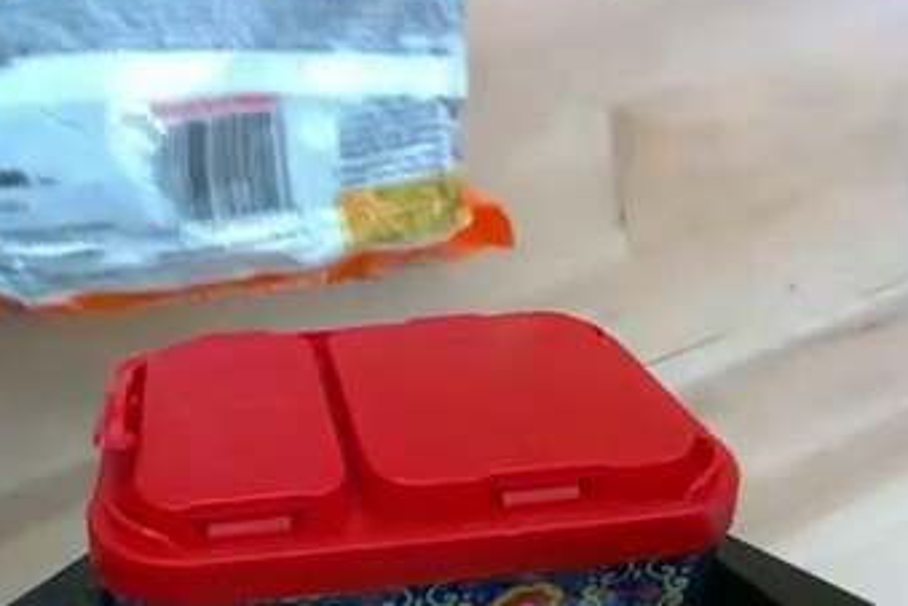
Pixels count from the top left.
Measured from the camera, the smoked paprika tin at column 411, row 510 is 8cm away.
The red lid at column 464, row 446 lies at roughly 8cm from the camera.
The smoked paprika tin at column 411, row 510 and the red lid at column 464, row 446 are 1cm apart.
